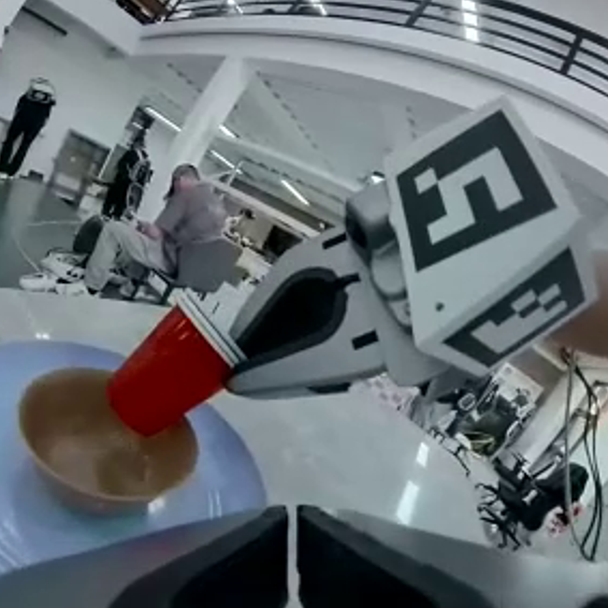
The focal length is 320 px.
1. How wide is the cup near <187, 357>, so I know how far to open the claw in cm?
5.4 centimeters
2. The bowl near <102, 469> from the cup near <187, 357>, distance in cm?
11.4 centimeters
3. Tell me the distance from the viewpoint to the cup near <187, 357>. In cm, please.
18.6 centimeters
